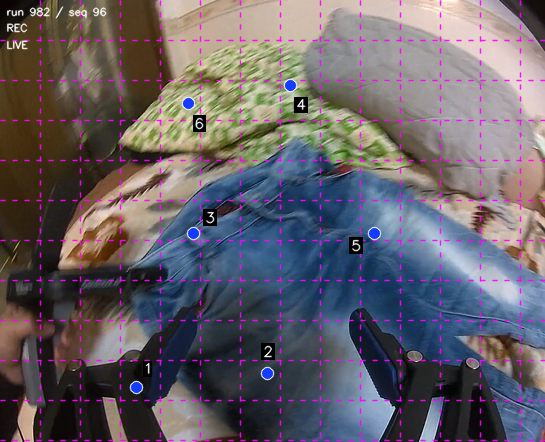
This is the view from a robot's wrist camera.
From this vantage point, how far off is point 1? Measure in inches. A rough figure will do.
2
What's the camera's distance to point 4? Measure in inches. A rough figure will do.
17
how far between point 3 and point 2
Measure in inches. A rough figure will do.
7
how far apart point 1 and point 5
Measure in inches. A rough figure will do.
10
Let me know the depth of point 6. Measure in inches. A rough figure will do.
18
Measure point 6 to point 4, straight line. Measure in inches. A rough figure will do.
10
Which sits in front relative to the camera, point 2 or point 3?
point 2
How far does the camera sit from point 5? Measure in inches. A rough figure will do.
9
